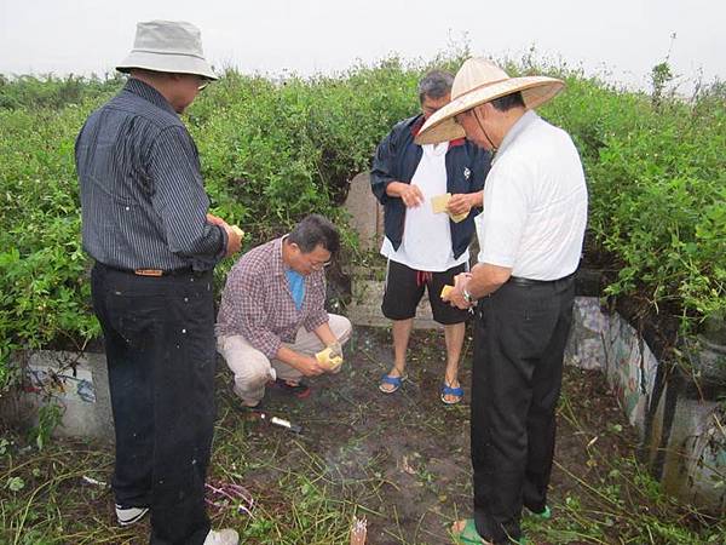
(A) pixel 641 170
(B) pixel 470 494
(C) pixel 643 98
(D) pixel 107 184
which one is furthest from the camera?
(C) pixel 643 98

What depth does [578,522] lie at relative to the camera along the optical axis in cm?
296

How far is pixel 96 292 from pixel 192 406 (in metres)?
0.63

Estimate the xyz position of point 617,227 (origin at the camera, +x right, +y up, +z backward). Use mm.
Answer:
(1646, 293, -3729)

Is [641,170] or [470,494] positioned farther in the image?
[641,170]

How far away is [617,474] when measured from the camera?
10.7 ft

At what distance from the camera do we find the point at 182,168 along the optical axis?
2162 mm

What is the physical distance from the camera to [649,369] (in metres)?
3.36

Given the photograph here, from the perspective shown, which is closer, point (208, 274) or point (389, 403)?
point (208, 274)

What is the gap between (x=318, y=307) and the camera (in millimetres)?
3797

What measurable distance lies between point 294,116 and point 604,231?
2.77 metres

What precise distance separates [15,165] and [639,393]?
15.6 feet

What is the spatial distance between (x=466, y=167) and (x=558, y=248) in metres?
1.37

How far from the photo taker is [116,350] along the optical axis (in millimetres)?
2629

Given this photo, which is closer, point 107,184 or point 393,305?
point 107,184

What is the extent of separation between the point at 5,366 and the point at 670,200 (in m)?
3.86

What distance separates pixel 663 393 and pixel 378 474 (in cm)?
164

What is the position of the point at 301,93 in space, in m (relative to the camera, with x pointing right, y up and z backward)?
(-0.65, 1.89, -6.09)

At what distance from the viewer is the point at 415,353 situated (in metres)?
4.64

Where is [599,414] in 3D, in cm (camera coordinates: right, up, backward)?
(157, -94, -383)

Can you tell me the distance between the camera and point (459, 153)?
3.59 meters

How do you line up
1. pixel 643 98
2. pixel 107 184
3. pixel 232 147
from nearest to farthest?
pixel 107 184 → pixel 232 147 → pixel 643 98

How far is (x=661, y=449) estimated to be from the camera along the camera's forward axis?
122 inches
